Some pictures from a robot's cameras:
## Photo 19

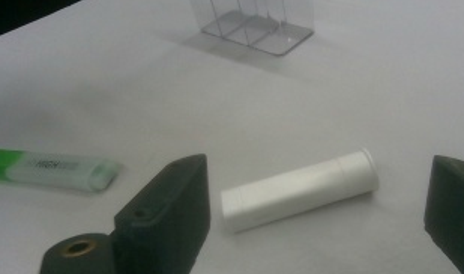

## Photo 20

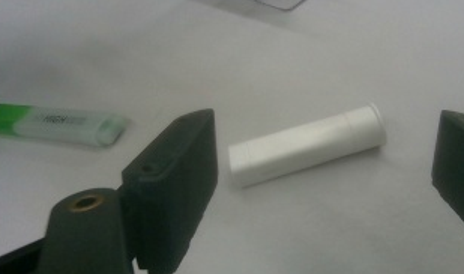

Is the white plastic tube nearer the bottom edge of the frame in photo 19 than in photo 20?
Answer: yes
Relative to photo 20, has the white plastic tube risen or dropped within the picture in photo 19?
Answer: dropped
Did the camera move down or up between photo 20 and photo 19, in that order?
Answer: up
